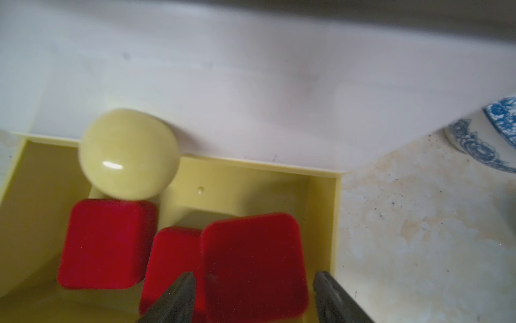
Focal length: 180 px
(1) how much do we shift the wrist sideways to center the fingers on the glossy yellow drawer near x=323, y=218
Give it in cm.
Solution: Right by 4.4 centimetres
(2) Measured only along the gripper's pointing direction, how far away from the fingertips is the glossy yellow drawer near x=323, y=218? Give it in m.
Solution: 0.030 metres
